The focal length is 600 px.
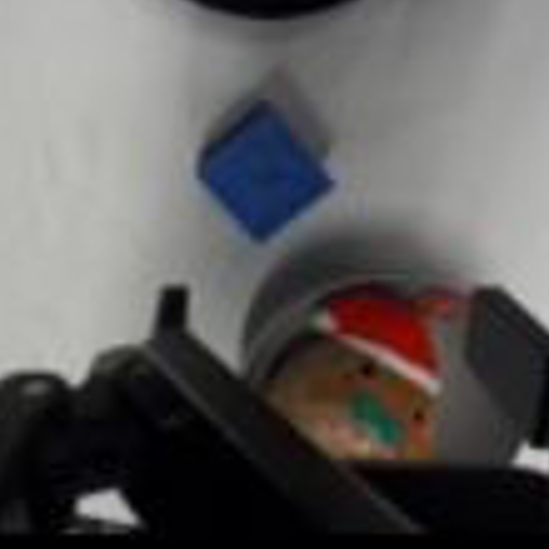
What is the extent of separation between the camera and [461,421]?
1.390 feet

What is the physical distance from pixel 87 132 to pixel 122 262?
0.087 meters

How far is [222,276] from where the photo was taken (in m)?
0.398

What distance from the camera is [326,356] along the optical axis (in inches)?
14.99

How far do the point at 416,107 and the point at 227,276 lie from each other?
15.9 cm

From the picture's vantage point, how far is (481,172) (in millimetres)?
389

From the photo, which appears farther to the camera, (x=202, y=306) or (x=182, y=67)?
(x=202, y=306)

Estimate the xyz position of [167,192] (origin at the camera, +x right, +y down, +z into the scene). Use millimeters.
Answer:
(-68, -52, 374)

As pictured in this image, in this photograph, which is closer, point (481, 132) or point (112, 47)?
point (112, 47)

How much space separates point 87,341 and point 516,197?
296 millimetres

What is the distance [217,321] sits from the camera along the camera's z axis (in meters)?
0.408

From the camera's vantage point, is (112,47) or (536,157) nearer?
(112,47)

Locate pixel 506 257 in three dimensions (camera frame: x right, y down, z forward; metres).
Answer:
(0.149, -0.012, 0.410)

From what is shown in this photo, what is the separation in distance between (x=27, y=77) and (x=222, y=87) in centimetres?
11.7

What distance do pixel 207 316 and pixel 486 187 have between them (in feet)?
0.647

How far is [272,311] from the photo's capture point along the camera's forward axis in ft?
1.344

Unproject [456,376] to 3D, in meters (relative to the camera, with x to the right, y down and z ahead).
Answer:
(0.117, 0.066, 0.414)

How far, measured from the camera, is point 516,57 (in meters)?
0.365

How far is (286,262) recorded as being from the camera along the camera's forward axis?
39.8 centimetres

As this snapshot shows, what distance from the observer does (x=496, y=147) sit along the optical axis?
38.4cm

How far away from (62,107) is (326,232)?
183mm
